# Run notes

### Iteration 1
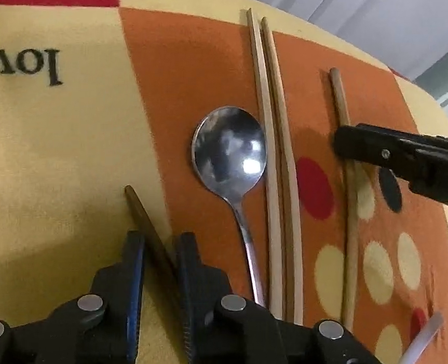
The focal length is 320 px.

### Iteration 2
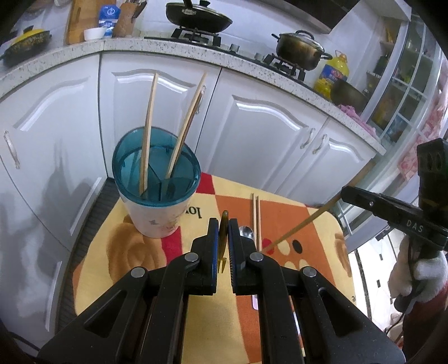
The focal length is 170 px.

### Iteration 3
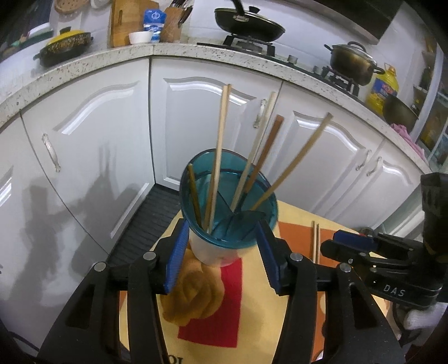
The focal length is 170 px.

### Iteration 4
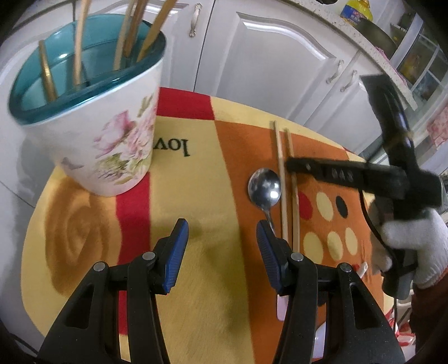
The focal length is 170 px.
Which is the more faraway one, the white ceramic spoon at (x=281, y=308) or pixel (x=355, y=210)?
Pixel (x=355, y=210) is further.
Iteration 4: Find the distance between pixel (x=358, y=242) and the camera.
185 millimeters, roughly.
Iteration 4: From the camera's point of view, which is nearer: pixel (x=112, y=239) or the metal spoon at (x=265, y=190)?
Pixel (x=112, y=239), it seems.
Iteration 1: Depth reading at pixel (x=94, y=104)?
138 millimeters, roughly.
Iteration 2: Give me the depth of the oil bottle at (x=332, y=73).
Around 719 millimeters.
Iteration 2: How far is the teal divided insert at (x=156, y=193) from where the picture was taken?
Estimated at 231 millimeters.
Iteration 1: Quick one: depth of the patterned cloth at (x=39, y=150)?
119 millimeters from the camera.
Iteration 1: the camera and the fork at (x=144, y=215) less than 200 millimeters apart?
yes
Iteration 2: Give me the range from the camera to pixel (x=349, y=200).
Approximately 150 millimeters.
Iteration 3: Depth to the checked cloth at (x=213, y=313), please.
I'd estimate 197 millimeters.
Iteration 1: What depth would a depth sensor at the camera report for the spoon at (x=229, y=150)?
Maybe 137 millimeters.
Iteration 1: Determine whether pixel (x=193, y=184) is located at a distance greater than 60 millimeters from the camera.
yes
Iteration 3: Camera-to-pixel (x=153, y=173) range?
The depth is 865 millimeters.
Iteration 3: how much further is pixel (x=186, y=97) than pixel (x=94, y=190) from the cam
Estimated 102 millimeters.
